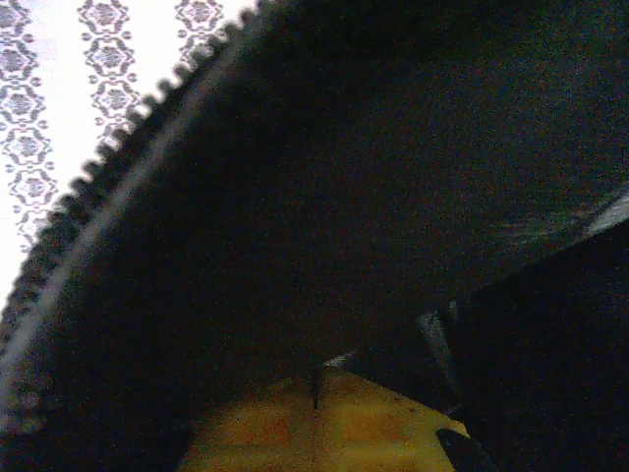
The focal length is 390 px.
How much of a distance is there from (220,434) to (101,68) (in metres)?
0.643

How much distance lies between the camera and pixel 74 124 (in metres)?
0.564

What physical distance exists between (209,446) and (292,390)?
2.1 cm

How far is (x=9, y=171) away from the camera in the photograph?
561mm

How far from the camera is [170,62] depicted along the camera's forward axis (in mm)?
570

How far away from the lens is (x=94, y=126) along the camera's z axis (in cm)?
56.8

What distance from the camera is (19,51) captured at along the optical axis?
543 mm

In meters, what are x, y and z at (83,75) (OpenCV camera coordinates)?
(-0.337, -0.240, 0.557)

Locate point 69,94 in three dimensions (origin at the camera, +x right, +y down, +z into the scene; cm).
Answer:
(-35.8, -21.2, 55.8)

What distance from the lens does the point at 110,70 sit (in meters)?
0.561

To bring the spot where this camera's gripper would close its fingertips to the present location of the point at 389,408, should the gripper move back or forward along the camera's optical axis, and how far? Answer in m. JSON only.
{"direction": "back", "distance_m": 0.022}

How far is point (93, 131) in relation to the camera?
0.569 metres

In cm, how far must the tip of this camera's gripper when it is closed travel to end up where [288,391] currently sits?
1.8

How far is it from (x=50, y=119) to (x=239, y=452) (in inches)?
25.93

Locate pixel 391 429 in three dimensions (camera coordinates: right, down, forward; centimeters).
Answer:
(1.3, 3.3, 6.7)

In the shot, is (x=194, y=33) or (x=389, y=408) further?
(x=194, y=33)

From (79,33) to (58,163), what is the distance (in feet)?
0.618

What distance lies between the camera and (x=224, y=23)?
0.571 m

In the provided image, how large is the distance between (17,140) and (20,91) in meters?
0.068

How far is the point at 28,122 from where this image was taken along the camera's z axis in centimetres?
55.6

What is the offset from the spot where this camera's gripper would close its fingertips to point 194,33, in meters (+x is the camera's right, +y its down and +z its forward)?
(-0.179, -0.341, 0.475)

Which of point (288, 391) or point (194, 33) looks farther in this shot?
point (194, 33)

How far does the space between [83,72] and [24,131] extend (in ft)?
0.398
